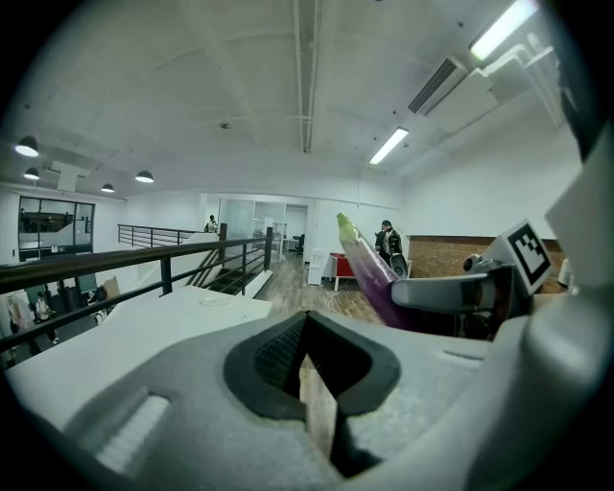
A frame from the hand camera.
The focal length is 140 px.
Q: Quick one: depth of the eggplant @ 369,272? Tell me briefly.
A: Estimated at 0.14 m.
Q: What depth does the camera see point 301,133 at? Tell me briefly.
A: About 2.82 m from the camera.
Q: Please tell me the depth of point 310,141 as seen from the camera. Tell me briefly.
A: Roughly 3.10 m.
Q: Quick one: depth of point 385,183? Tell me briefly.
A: Estimated at 3.72 m.
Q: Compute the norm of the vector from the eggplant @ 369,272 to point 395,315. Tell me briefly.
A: Estimated: 0.05 m.
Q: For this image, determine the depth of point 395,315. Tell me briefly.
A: 0.11 m or so.
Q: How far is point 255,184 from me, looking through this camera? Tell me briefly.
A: I'd say 3.65 m.
